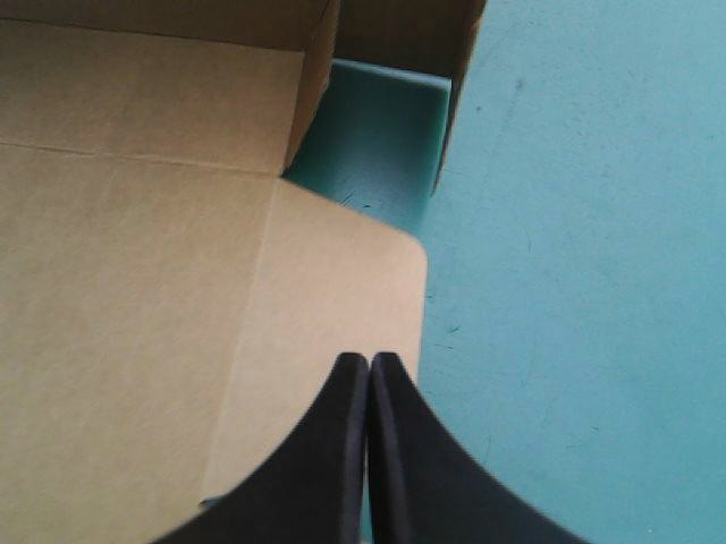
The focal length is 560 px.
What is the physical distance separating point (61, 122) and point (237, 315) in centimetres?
16.4

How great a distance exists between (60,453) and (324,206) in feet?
0.607

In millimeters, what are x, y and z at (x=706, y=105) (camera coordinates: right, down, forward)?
(236, -96, 388)

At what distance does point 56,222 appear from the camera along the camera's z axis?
31.5cm

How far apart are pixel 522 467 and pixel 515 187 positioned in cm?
16.5

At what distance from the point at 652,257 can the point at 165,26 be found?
336 millimetres

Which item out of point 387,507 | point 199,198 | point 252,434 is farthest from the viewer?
point 199,198

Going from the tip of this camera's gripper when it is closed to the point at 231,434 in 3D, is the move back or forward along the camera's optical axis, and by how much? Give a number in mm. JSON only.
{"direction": "forward", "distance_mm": 157}

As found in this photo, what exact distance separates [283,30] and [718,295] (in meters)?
0.306

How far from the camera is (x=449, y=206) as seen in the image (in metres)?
0.346

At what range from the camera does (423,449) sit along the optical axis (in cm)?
8.2

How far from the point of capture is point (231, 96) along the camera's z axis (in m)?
0.358

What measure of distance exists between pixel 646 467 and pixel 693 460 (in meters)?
0.026

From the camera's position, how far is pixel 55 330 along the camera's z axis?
29.2cm

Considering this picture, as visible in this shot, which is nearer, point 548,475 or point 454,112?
point 548,475

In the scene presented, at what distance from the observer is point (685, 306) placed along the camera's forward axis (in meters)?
0.327

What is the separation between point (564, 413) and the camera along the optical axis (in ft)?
0.981

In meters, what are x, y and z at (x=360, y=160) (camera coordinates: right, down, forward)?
(-0.001, -0.054, 0.356)

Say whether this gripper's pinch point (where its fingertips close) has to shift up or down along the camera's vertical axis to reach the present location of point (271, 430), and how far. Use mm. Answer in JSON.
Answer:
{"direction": "down", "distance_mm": 60}

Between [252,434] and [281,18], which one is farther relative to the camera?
[281,18]

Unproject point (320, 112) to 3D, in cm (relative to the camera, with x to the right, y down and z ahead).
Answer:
(-2.7, -8.8, 36.9)

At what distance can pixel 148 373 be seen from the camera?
0.288m

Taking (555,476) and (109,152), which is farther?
(109,152)

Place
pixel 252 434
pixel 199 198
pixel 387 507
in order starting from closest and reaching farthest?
1. pixel 387 507
2. pixel 252 434
3. pixel 199 198

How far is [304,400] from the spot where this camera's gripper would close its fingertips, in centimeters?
17.5

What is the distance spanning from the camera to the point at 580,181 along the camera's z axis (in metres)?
0.358

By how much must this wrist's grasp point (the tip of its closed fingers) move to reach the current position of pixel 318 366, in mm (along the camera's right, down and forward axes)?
(-24, 32, 174)
